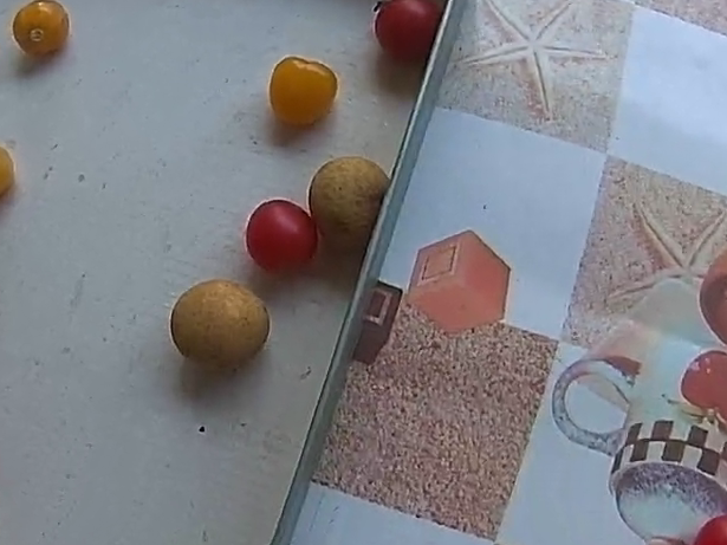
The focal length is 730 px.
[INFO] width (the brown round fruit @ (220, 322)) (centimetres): 2.9
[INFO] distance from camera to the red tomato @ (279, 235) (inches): 8.1
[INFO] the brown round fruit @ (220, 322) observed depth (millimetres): 202
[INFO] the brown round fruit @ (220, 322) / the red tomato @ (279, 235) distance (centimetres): 3.0
